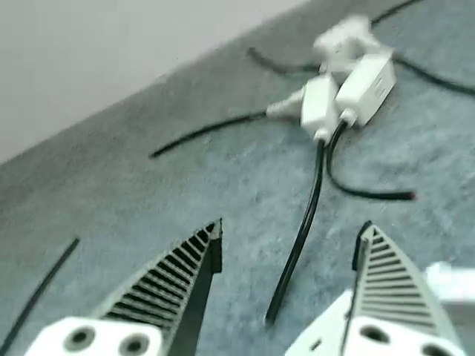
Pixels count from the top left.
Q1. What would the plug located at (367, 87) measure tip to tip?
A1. About 6.2 centimetres, I think.

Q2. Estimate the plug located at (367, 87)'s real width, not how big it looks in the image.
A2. 3.2 centimetres or so.

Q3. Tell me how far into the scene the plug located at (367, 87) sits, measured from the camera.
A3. Roughly 24.7 centimetres from the viewpoint.

